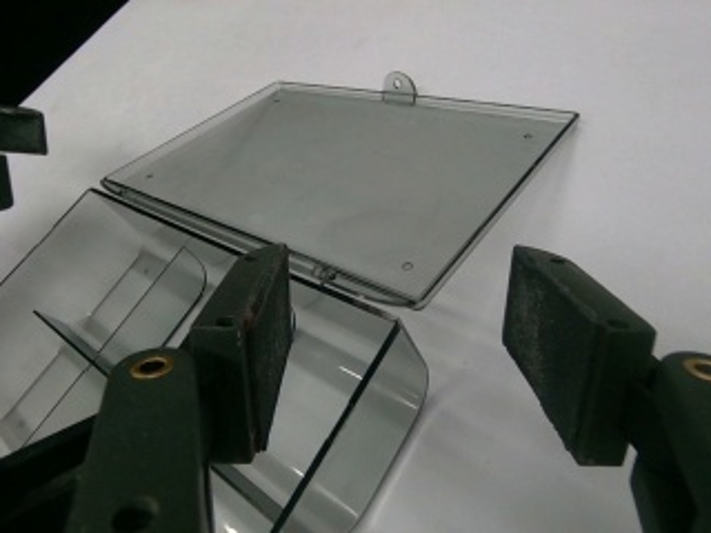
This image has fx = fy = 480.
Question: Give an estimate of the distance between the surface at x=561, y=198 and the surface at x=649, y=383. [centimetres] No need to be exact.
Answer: Approximately 12 centimetres.

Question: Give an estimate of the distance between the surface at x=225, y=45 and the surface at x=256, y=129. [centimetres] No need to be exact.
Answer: Approximately 13 centimetres.

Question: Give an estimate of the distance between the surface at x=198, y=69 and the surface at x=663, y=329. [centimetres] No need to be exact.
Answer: Approximately 34 centimetres.

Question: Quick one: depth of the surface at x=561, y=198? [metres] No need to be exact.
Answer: About 0.18 metres.

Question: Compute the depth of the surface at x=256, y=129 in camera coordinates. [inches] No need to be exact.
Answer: 11 inches from the camera.

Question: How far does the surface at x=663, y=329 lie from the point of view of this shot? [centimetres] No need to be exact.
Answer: About 14 centimetres from the camera.

